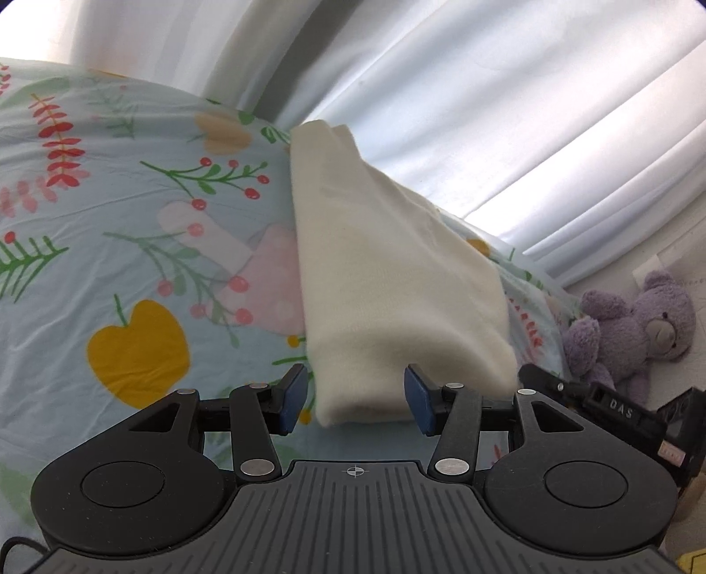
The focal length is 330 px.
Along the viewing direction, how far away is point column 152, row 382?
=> 15.7cm
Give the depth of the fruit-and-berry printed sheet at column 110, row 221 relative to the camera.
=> 17.9cm
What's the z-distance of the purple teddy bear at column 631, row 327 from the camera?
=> 49.0cm
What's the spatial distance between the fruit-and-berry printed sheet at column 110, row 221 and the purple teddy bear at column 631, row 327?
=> 80.3cm
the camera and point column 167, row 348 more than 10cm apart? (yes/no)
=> yes
